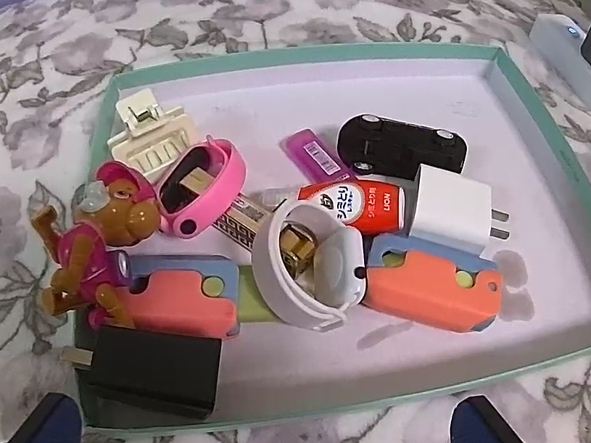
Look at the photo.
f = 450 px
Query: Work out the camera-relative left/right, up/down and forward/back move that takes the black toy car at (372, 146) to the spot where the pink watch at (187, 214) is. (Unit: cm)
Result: 10 to the left, then 4 down, then 3 back
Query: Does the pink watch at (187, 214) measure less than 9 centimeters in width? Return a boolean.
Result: true
